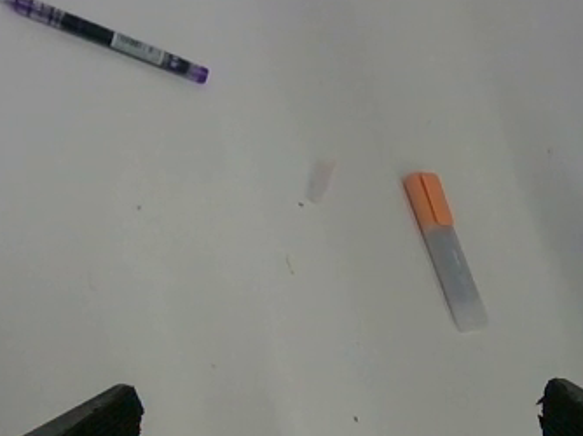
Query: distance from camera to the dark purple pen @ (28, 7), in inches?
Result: around 14.6 in
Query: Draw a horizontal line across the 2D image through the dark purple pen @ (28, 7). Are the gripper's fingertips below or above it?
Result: below
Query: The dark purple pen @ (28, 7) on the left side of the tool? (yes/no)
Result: yes
